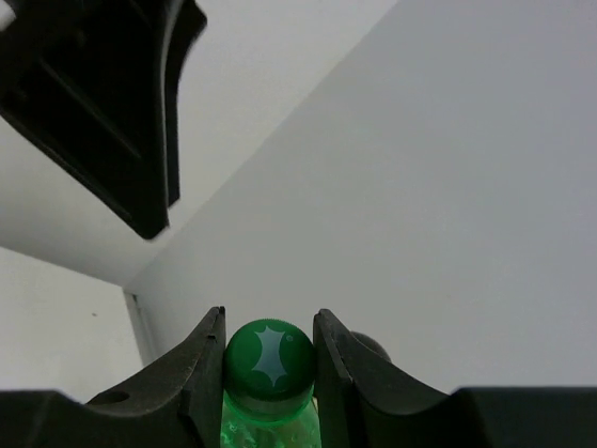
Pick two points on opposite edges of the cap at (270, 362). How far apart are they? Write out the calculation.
Actual size ≈ 3.0 cm
Endpoints: (270, 319), (270, 419)
Size in the image = 419 - 319 = 100 px
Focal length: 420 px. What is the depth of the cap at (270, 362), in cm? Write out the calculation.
Distance from the camera = focal length · actual size / size in the image = 420 · 3.0 / 100 = 12.6 cm
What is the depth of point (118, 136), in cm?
16.5
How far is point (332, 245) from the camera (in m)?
0.678
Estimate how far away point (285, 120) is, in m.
0.844
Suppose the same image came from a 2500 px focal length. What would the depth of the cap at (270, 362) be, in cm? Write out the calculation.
Distance from the camera = focal length · actual size / size in the image = 2500 · 3.0 / 100 = 75.0 cm
